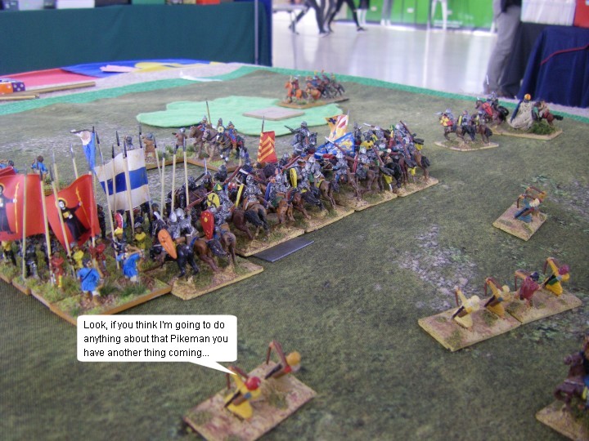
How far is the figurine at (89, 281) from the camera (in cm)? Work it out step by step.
Edges: (85, 259), (97, 303)
Real size ≈ 1.8 cm
Size in the image = √((97 − 85)² + (303 − 259)²) = 46 px
Focal length ≈ 650 px
Distance from the camera = focal length × real size ÷ size in the image = 650 × 1.8 ÷ 46 = 25.4 cm
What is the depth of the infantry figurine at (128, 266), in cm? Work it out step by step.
Edges: (129, 245), (129, 280)
Real size ≈ 1.4 cm
Size in the image = 280 − 245 = 35 px
Distance from the camera = focal length × real size ÷ size in the image = 650 × 1.4 ÷ 35 = 26.0 cm
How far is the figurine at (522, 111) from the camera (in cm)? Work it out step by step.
Edges: (530, 95), (511, 127)
Real size ≈ 3.0 cm
Size in the image = √((530 − 511)² + (127 − 95)²) = 37 px
Distance from the camera = focal length × real size ÷ size in the image = 650 × 3.0 ÷ 37 = 52.7 cm
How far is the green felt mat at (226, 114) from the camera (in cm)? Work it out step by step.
Edges: (138, 114), (341, 112)
Real size ≈ 18.6 cm
Size in the image = √((341 − 138)² + (114 − 112)²) = 203 px
Distance from the camera = focal length × real size ÷ size in the image = 650 × 18.6 ÷ 203 = 59.6 cm
